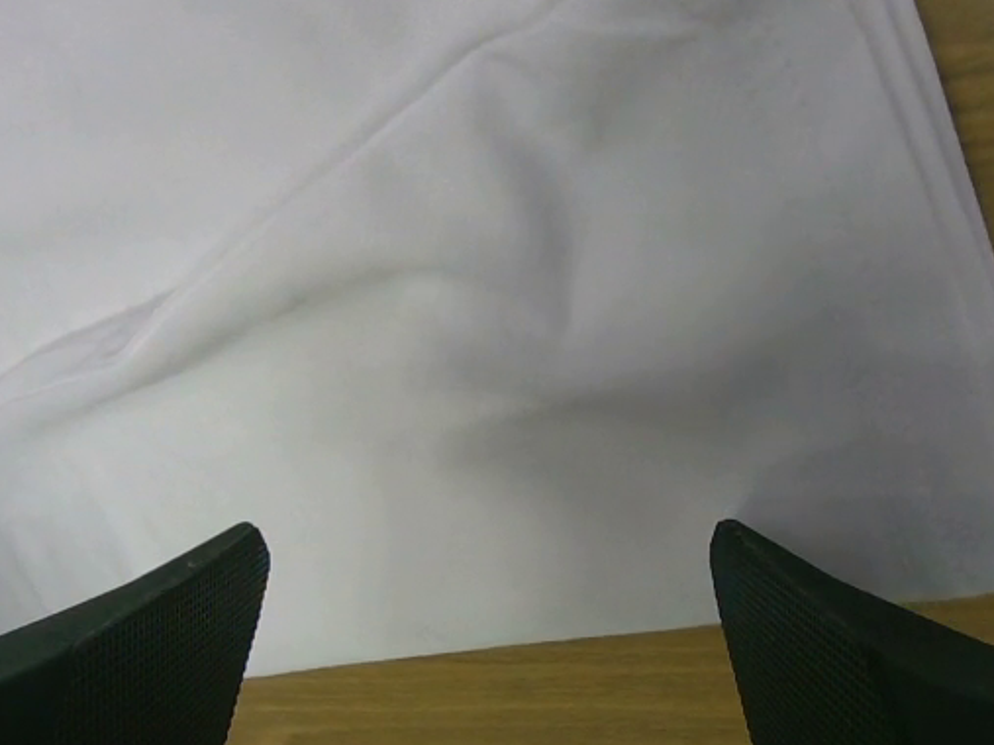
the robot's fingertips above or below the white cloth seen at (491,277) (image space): below
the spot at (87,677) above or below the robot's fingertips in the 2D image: below
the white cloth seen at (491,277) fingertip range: 54 mm
